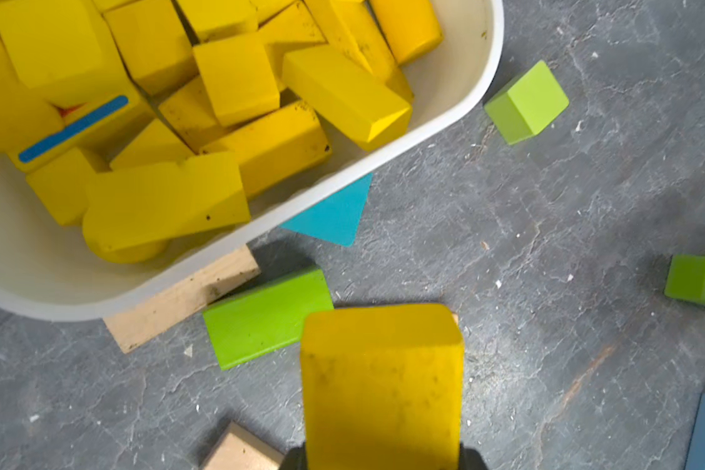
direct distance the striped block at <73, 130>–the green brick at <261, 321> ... 114 millimeters
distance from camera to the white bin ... 196 millimeters
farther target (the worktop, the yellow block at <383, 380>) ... the worktop
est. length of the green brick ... 60 millimeters
